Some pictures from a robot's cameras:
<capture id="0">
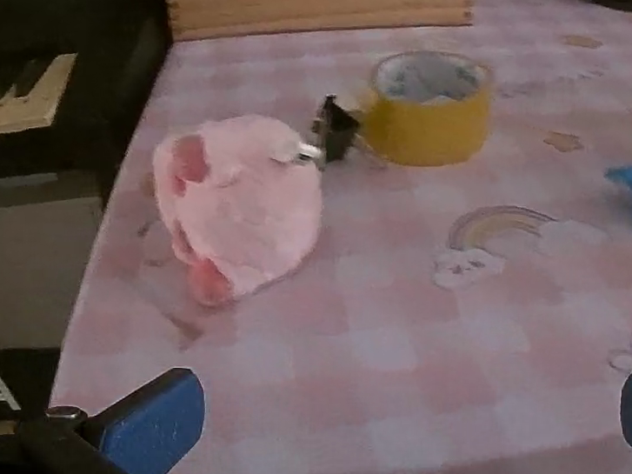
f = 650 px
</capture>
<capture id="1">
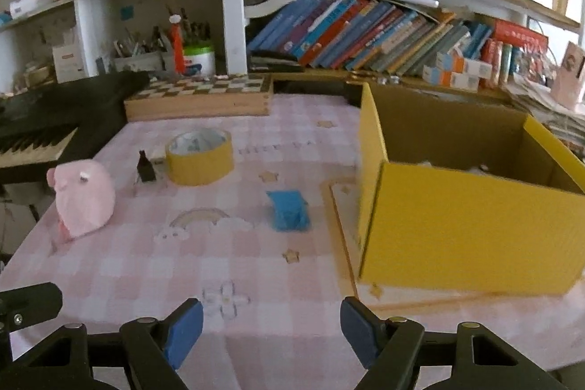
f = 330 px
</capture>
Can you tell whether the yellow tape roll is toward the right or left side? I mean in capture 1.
Left.
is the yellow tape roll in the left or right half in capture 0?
Right.
